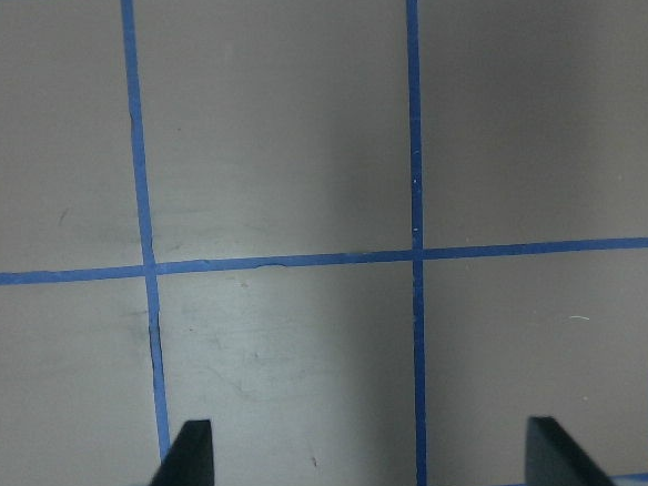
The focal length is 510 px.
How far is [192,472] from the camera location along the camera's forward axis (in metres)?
0.126

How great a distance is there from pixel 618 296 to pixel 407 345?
8.14 inches

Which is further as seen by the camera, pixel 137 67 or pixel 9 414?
pixel 9 414

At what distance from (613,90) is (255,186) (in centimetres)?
33.4

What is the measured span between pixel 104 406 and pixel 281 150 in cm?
28.5

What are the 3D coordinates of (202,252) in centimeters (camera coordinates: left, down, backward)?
(10.9, 0.8, -46.0)

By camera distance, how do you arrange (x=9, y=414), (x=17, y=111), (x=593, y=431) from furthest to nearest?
(x=593, y=431) → (x=9, y=414) → (x=17, y=111)

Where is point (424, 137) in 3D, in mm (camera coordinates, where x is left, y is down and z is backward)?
(-90, -95, -458)

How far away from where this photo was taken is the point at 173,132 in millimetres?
446

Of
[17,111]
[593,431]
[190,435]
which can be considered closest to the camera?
[190,435]

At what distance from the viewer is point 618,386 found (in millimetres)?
497

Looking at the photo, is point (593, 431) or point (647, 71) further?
point (593, 431)

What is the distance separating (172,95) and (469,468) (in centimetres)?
44.5

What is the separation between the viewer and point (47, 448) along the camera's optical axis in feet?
1.558

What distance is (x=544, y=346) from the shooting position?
488 mm

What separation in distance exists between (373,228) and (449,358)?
0.145 metres

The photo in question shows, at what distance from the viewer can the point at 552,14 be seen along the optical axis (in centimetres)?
45.0

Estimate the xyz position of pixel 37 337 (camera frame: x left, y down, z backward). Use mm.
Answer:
(258, 85, -462)

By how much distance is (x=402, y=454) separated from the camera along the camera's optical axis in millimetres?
494

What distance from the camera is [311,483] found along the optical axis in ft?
1.618

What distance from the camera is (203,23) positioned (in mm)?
436

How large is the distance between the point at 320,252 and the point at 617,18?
338mm
